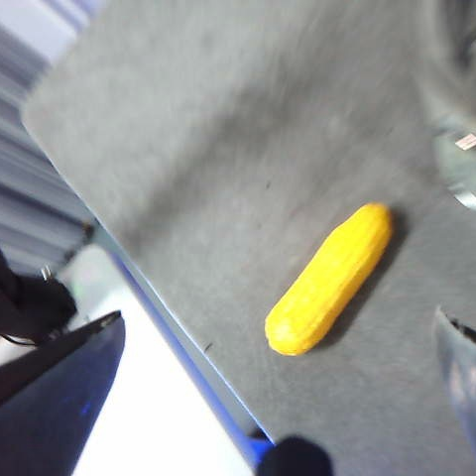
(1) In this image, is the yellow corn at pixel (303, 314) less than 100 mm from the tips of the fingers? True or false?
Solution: False.
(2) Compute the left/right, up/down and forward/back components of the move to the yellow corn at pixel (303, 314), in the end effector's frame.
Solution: 11 mm right, 98 mm down, 165 mm forward.
